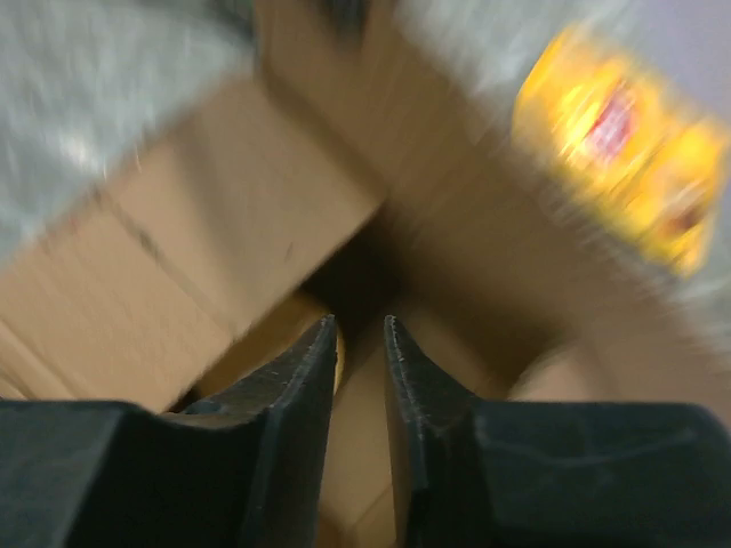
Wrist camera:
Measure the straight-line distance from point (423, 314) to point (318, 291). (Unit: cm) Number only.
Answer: 9.3
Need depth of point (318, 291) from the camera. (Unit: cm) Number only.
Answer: 38.4
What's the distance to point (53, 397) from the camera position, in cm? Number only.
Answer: 18.3
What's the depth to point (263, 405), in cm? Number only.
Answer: 7.8
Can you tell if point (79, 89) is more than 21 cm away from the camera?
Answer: yes
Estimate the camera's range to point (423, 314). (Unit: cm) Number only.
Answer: 39.1
